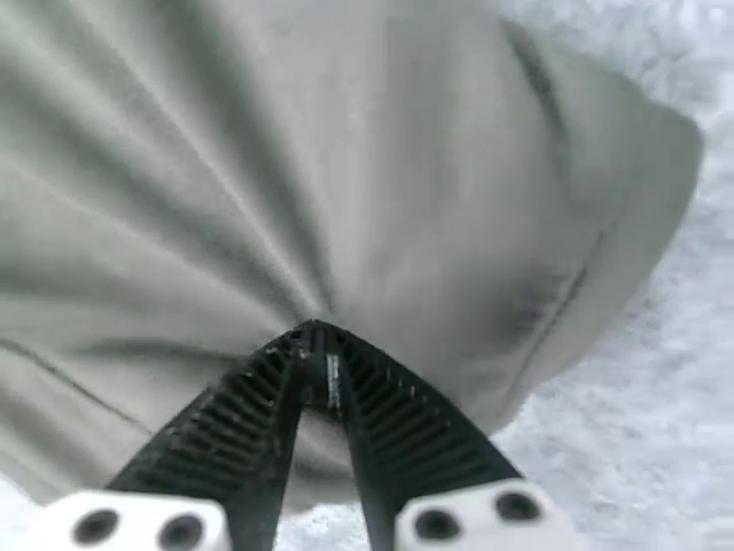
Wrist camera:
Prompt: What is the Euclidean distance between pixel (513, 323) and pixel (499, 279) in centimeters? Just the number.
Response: 1.2

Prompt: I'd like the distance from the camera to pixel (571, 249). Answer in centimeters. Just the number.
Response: 10.3

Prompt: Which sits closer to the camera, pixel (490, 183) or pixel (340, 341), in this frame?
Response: pixel (490, 183)

